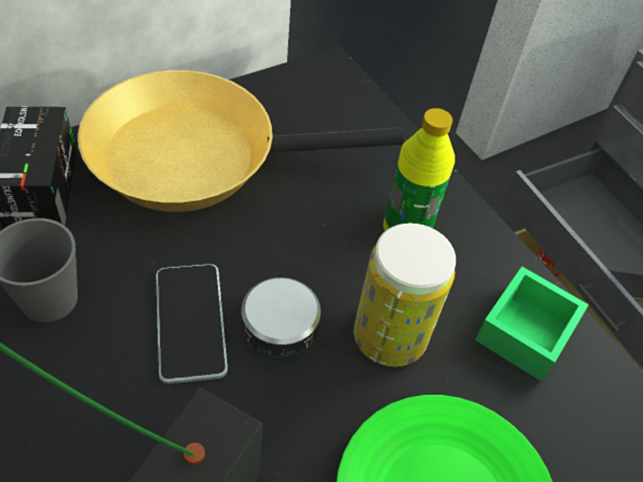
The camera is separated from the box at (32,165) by 0.808 meters.
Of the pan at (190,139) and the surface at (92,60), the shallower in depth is the pan at (190,139).
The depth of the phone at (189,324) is 0.780 meters.
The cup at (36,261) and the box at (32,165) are 0.110 meters apart.
